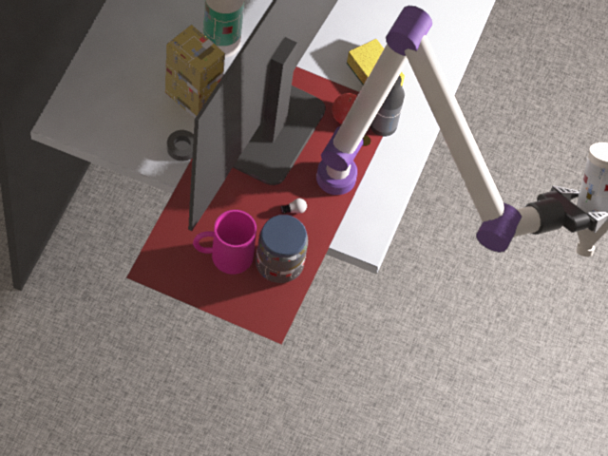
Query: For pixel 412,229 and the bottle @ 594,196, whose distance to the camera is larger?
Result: Pixel 412,229 is further away.
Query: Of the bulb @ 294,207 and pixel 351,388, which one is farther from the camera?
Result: Pixel 351,388 is deeper.
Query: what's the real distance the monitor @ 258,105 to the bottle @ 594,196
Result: Roughly 66 centimeters in a straight line.
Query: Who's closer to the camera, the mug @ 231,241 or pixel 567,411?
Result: The mug @ 231,241 sits closer.
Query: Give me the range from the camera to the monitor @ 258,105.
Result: Approximately 333 centimeters.
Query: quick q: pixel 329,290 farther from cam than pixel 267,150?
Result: Yes.
